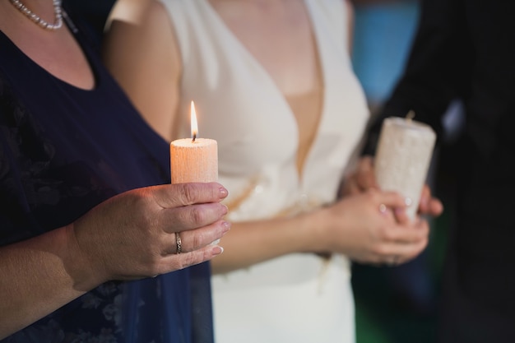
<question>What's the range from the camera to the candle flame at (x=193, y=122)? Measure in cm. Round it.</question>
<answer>Estimated at 78 centimeters.</answer>
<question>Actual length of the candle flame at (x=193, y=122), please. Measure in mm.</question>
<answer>Around 40 millimeters, longest side.</answer>
